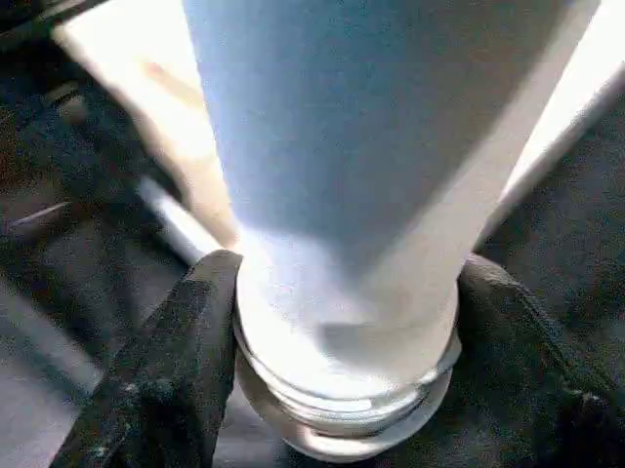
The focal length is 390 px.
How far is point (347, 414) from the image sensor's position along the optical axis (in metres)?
0.086

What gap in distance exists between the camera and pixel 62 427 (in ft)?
0.494

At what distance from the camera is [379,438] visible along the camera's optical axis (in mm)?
94

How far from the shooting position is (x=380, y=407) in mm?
86

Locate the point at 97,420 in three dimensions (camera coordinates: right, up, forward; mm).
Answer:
(-31, -27, 54)

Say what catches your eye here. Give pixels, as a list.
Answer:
- leg [342,194]

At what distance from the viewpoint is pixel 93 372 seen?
0.535ft

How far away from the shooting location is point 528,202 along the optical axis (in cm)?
21.3

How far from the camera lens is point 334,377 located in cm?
8.4

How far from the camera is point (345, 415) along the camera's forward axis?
3.41 inches
